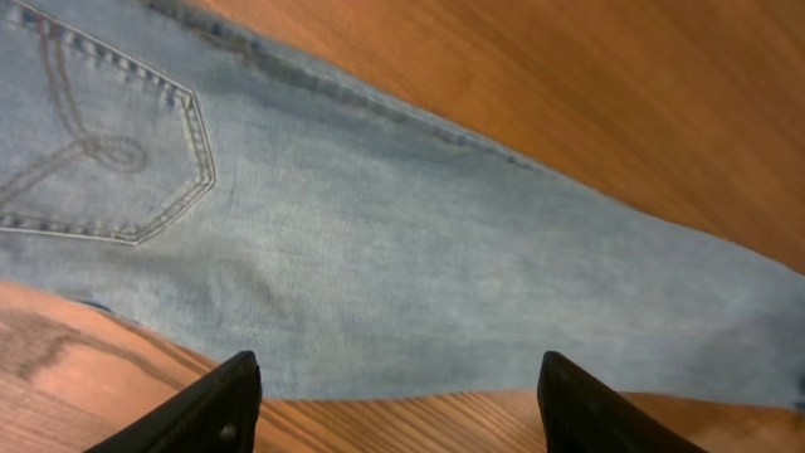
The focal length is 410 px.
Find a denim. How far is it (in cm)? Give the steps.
Position in the image: (244, 201)
Endpoints: (314, 398), (437, 117)
Span in the image = sqrt((437 - 314)^2 + (398 - 117)^2) = 307 px
True span: about 24.4 cm
Distance = focal length * true span / span in the image = 410 * 24.4 / 307 = 32.6 cm
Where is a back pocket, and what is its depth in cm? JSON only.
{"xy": [107, 170], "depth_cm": 27.4}
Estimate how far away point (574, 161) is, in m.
0.37
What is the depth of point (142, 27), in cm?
27.8
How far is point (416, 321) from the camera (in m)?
0.34
